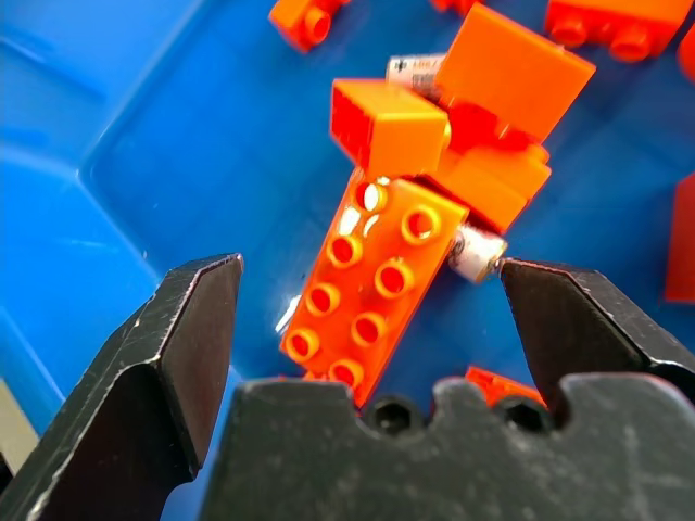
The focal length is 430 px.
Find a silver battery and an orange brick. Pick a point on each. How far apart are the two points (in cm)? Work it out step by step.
Silver battery: pixel (479, 249), depth ≈ 11.6 cm
Orange brick: pixel (501, 67), depth ≈ 10.5 cm
Gap across the image ≈ 4.5 cm
Depth gap = 11.6 − 10.5 = 1.1 cm
Distance = √(gap across the image² + depth gap²) = √(4.5² + 1.1²) = 4.6 cm
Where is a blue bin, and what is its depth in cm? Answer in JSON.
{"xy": [167, 141], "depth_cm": 17.6}
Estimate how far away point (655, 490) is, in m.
0.04
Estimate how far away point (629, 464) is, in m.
0.04
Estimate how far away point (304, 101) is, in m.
0.16
